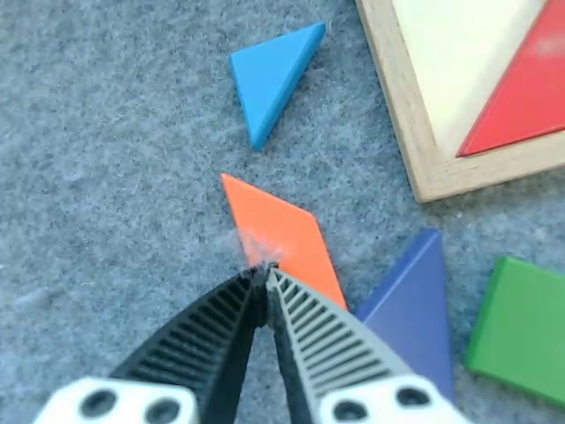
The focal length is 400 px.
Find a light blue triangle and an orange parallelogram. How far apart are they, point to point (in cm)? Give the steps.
Light blue triangle: pixel (269, 75), depth ≈ 13.4 cm
Orange parallelogram: pixel (282, 238), depth ≈ 12.7 cm
Gap in the image plane ≈ 5.4 cm
Depth gap = 13.4 - 12.7 = 0.7 cm
Straight-line distance = sqrt(gap in the image plane^2 + depth gap^2) = sqrt(5.4^2 + 0.7^2) = 5.4 cm
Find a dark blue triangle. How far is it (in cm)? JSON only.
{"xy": [410, 308], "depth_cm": 11.7}
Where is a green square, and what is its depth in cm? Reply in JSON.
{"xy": [521, 328], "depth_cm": 11.4}
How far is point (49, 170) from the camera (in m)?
0.153
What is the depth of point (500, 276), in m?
0.117
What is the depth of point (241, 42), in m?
0.146
